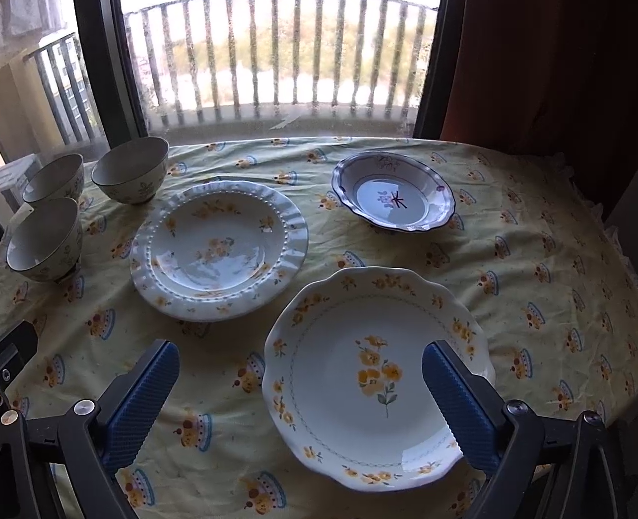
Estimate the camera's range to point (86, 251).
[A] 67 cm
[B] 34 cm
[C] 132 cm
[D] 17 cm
B
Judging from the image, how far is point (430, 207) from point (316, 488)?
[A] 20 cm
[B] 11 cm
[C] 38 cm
C
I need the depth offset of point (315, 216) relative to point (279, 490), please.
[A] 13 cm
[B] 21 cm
B
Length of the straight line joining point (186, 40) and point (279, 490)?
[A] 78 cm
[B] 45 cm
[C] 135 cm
A
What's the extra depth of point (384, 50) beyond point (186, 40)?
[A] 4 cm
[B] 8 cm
B
